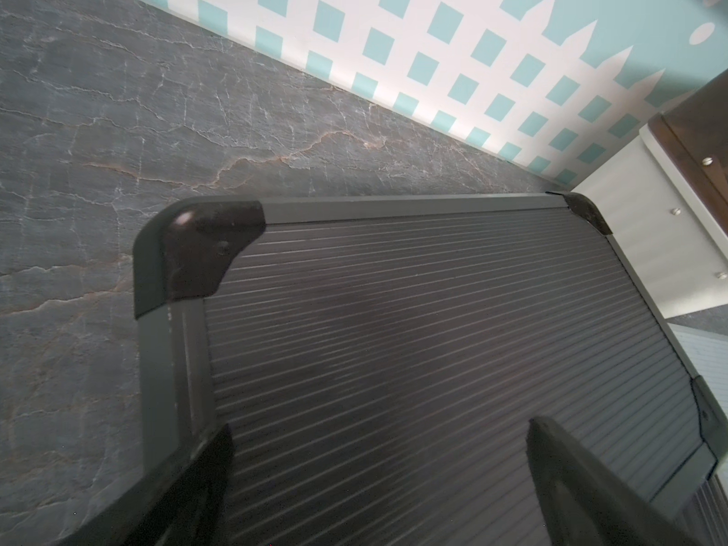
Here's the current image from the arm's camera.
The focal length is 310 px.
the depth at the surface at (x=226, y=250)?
12.7 cm or so.

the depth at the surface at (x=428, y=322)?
15.0 cm or so.

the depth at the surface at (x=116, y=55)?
26.2 cm or so.

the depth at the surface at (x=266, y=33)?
34.4 cm or so.

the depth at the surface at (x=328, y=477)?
10.9 cm or so.

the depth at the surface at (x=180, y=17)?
33.2 cm or so.

